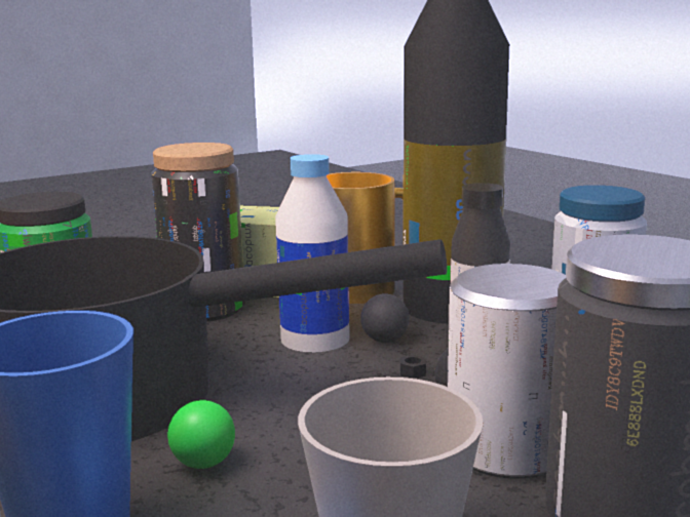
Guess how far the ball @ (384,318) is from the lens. 64.5 centimeters.
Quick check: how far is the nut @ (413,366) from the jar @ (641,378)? 24.7 centimeters.
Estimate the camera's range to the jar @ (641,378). 36.6 centimeters.
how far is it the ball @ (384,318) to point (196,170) 20.0 centimeters.
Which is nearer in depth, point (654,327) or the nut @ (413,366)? Point (654,327).
